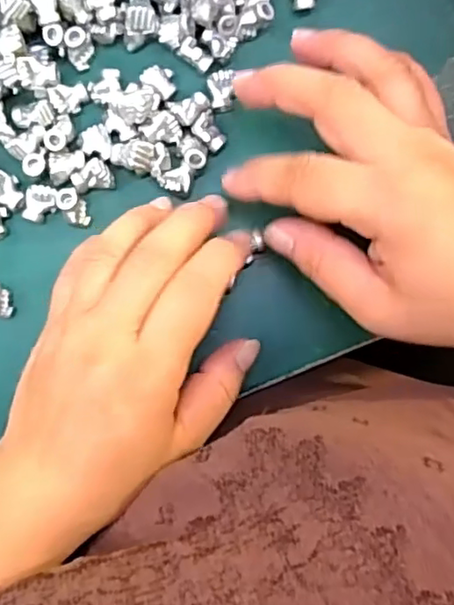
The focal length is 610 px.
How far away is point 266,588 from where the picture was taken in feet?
0.567

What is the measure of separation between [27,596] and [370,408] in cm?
13.5

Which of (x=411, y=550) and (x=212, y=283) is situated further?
(x=212, y=283)

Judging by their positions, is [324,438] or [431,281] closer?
[324,438]

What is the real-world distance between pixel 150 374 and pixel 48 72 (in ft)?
0.475

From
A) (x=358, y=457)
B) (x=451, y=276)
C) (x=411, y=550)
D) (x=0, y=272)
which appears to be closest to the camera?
(x=411, y=550)

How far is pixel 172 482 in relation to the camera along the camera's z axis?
0.227 m

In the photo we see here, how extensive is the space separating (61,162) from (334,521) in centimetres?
18.5

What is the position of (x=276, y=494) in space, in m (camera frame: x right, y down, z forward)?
(0.015, 0.062, 0.203)

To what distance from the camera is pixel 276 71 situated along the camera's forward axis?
23.7 centimetres

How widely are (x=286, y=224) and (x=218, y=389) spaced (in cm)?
7.3

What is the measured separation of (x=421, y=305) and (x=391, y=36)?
13.8 centimetres

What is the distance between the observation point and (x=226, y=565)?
0.180 m

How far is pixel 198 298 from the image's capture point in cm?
22.9

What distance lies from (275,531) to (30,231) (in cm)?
17.0

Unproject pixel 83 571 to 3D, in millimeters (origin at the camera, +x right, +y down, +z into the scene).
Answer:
(-46, 85, 198)

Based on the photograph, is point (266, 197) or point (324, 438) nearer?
point (324, 438)

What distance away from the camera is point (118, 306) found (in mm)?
228

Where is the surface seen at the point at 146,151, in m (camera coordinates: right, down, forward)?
(-0.036, -0.067, 0.266)

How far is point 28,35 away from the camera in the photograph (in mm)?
271

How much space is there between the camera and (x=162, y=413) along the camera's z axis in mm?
232

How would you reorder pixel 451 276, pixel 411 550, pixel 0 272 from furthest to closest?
pixel 0 272, pixel 451 276, pixel 411 550

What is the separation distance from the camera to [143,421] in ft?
0.750
